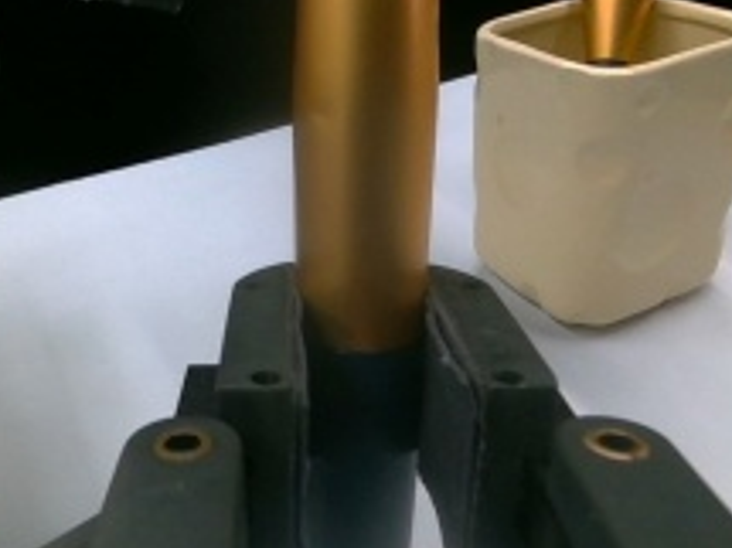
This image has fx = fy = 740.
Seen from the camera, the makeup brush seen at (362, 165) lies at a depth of 0.07 m.
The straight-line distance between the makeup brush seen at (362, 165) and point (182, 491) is 0.03 m.
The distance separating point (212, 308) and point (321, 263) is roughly 0.27 m.
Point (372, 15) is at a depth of 0.07 m.
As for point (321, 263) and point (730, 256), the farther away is point (730, 256).
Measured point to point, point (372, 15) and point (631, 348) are 0.25 m apart.
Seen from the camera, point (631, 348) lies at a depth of 0.29 m.
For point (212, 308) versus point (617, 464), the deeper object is point (212, 308).
